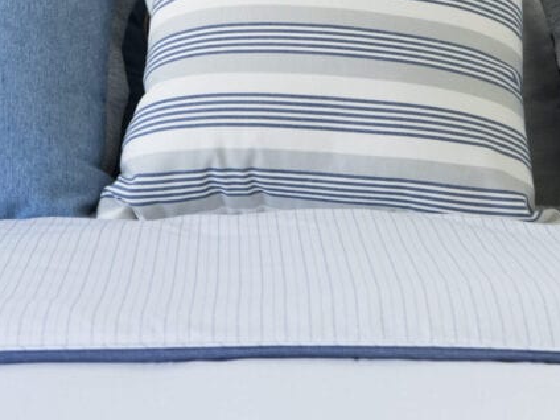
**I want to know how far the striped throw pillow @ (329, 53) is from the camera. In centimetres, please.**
222.5 centimetres

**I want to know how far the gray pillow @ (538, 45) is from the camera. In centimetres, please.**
248.0 centimetres

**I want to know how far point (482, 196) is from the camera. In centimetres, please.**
220.1 centimetres

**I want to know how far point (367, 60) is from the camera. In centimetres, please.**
222.5 centimetres

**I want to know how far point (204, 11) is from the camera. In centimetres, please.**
227.6 centimetres

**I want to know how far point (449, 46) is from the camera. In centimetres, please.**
225.6 centimetres

